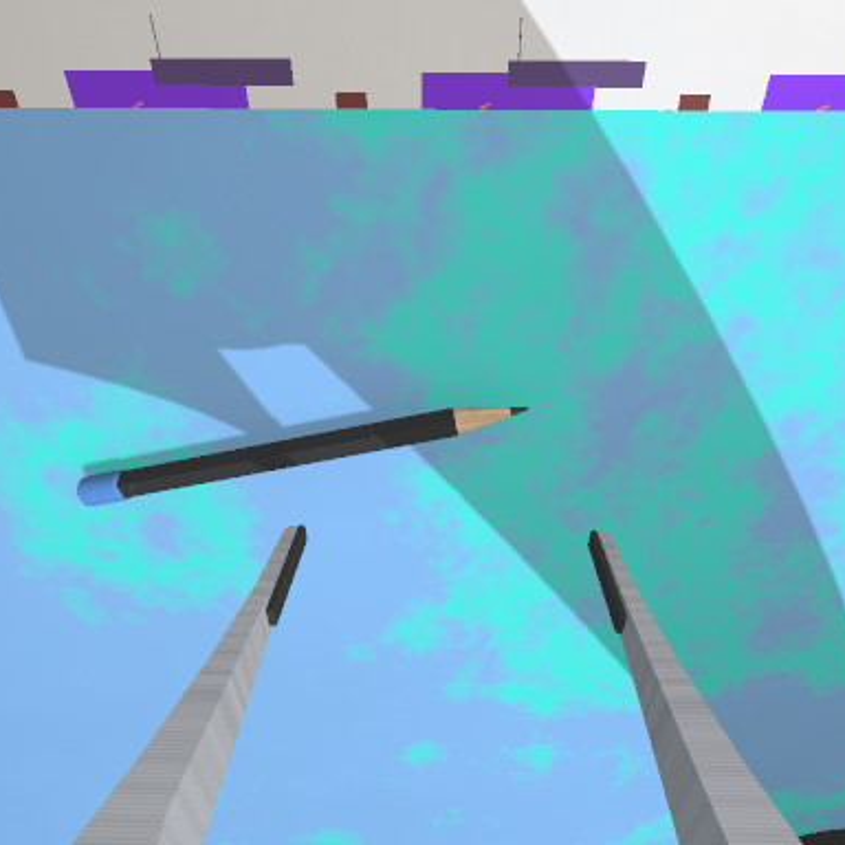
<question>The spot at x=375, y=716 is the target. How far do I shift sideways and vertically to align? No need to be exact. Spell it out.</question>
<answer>one inch to the left, four inches down</answer>
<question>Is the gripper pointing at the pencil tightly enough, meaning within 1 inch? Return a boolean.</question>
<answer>false</answer>
